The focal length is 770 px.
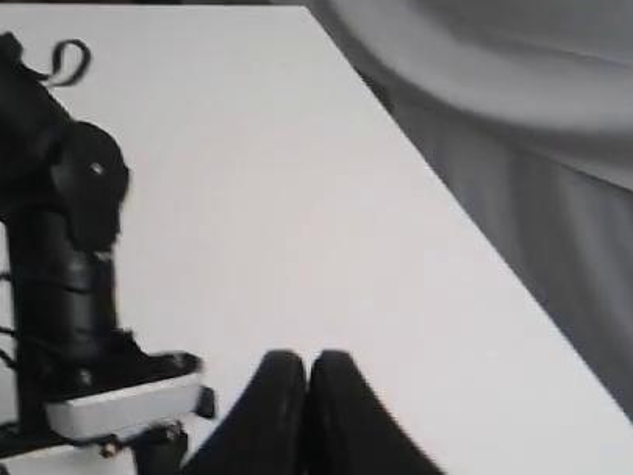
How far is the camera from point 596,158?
4.156 ft

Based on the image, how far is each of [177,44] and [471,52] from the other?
655 millimetres

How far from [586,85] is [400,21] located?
0.437 metres

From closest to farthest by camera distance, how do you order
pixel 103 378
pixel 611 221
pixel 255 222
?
pixel 103 378 → pixel 255 222 → pixel 611 221

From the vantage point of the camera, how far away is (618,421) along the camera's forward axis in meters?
0.644

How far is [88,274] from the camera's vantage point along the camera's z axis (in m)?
0.411

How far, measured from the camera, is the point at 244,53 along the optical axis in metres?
0.986

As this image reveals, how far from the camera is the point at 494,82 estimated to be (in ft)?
4.576

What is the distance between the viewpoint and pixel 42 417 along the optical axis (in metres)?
0.412

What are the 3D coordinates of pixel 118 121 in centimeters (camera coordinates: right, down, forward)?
(-21.3, -12.5, 82.3)

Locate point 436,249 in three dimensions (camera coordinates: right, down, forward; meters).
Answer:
(0.119, 0.012, 0.764)

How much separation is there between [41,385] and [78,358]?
0.94 inches

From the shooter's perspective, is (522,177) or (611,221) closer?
(611,221)

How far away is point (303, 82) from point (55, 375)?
0.641 m

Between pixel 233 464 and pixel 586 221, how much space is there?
1.322 metres

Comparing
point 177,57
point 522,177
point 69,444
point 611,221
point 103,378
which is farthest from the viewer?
point 522,177

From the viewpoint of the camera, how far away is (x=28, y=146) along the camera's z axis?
1.280 feet

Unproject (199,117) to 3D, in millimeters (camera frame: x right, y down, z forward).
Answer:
(-131, -134, 857)

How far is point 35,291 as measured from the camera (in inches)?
16.02

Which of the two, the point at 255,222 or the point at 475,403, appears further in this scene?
the point at 255,222

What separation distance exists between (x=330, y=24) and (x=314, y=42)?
62.0cm

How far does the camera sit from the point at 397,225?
2.557ft

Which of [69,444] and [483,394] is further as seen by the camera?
[483,394]
